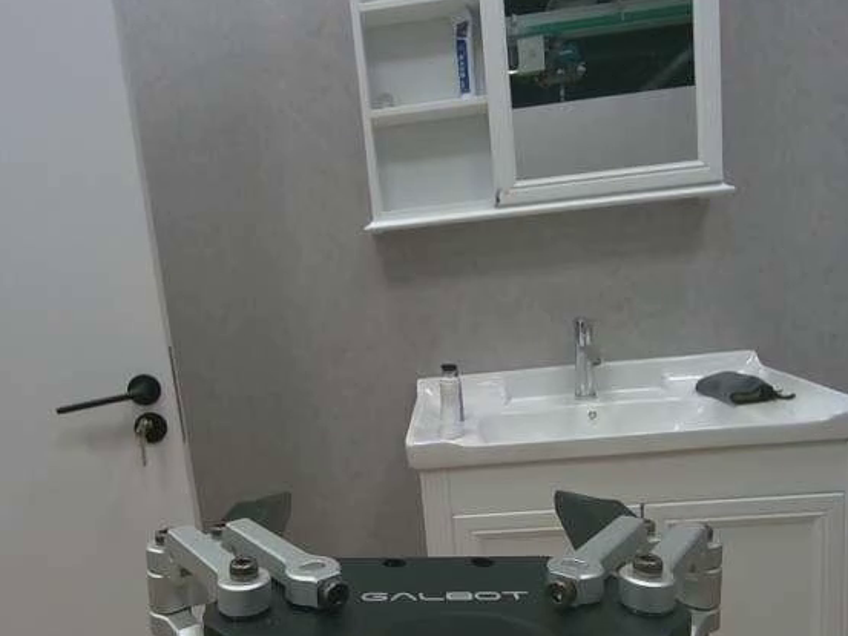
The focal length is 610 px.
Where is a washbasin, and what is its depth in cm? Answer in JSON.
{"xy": [637, 420], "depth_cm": 135.9}
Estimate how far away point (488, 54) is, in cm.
126.8
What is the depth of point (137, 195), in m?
0.949
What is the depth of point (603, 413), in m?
1.371
